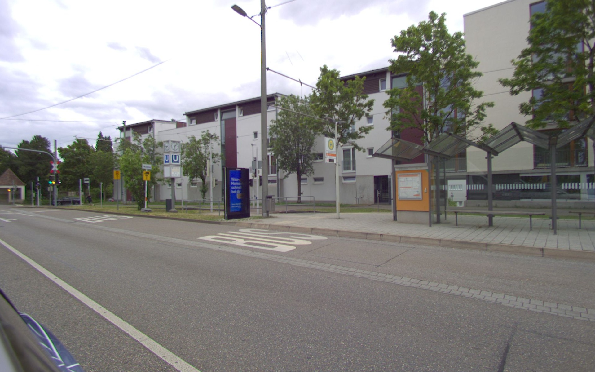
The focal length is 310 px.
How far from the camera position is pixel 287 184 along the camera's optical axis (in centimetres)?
3161

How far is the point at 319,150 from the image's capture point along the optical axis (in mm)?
29692

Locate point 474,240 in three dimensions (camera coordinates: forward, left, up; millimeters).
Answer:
(7450, -4373, -1303)

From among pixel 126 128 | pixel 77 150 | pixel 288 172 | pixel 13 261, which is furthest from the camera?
pixel 77 150

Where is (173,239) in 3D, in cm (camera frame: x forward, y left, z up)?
(1062, 410, -181)

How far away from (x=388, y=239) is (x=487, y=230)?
2848 millimetres

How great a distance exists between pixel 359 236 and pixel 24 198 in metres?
69.1

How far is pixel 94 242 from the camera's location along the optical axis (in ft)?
32.6

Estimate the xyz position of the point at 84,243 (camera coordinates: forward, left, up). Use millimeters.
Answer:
(9870, 6650, -1822)

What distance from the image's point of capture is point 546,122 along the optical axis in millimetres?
15835

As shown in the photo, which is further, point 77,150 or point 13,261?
point 77,150

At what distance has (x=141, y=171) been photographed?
69.9 feet

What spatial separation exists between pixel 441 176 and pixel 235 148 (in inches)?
1065

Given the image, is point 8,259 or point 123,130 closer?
point 8,259

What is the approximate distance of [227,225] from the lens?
13047 mm

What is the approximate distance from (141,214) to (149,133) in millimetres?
27333

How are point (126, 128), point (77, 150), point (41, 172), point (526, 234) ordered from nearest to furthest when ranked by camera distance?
point (526, 234) < point (126, 128) < point (77, 150) < point (41, 172)

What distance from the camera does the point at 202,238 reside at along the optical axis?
10.5 m

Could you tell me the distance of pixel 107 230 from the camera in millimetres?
14008

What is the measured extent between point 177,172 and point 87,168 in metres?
36.5

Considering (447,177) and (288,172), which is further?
(288,172)

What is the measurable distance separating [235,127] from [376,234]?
1121 inches

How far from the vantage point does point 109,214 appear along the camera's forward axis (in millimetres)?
21832
